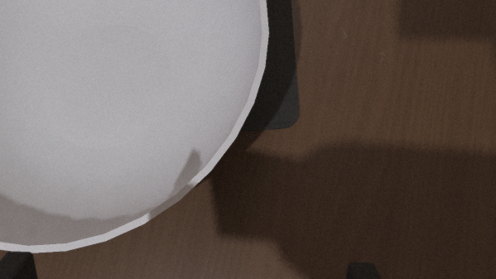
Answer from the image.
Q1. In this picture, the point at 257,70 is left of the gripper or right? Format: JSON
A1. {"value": "right"}

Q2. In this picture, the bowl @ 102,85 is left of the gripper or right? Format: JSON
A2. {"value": "left"}

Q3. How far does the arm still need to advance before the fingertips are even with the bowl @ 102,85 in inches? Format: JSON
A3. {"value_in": 6}

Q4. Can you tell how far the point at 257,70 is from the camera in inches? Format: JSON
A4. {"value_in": 7}

